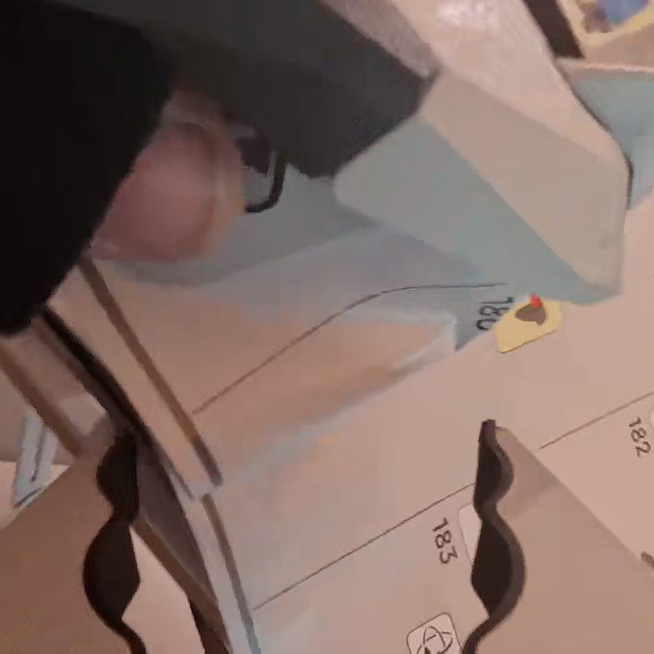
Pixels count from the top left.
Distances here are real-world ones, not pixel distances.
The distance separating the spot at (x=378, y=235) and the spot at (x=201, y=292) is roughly 1.1 inches.
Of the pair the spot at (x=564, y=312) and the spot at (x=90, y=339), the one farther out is the spot at (x=564, y=312).
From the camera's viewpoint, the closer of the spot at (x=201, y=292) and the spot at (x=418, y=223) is the spot at (x=418, y=223).
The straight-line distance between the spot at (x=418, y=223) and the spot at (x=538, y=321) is 6.0 inches.
